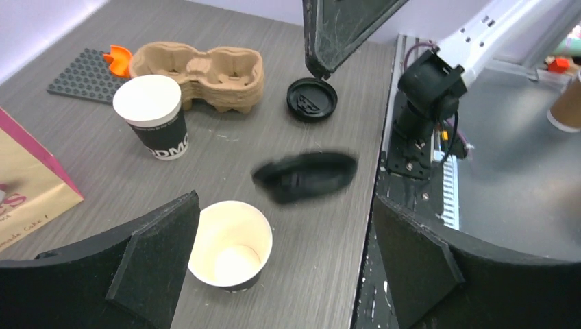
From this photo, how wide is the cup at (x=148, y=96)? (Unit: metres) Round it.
0.08 metres
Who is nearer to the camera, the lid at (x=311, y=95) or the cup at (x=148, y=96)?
the cup
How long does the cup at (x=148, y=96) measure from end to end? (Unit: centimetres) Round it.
12 centimetres
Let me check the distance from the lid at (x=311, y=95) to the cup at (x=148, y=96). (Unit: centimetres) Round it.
28 centimetres
